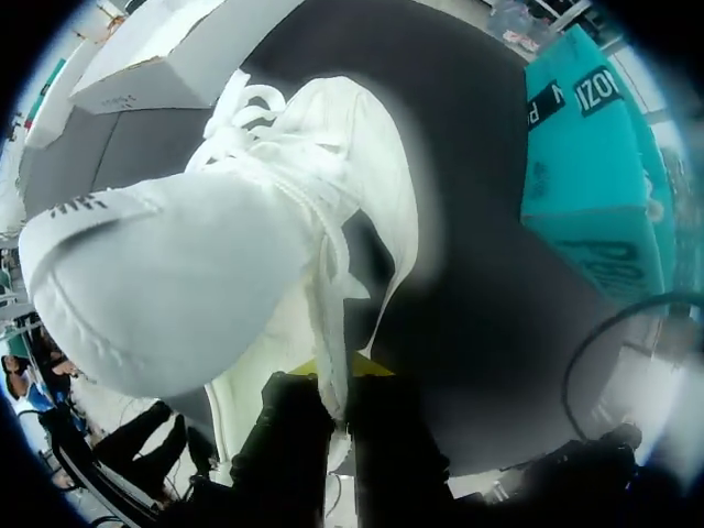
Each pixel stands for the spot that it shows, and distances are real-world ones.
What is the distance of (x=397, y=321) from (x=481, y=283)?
0.306ft

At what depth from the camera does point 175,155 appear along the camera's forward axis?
0.614 ft

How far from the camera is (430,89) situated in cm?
18.3

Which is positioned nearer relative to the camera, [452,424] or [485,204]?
[485,204]

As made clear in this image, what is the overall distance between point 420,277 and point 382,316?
1.92 inches

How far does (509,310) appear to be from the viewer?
0.670 ft

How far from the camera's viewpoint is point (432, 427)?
217 mm

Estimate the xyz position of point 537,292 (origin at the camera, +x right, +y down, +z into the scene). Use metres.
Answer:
(0.228, 0.031, 0.203)

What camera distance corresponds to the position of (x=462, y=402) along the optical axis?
214 mm

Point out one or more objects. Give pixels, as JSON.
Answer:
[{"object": "white shoe", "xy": [221, 253]}, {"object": "teal shoebox", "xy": [589, 164]}]

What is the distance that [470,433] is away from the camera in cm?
22.0

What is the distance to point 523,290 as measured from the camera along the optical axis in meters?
0.203

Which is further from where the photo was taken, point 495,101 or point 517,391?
point 517,391

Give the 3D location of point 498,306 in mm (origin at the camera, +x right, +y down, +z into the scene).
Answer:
(163, 43, 204)

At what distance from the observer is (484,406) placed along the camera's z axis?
21.6 centimetres

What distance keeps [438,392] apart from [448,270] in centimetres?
13.5

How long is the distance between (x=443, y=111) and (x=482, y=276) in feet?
0.571
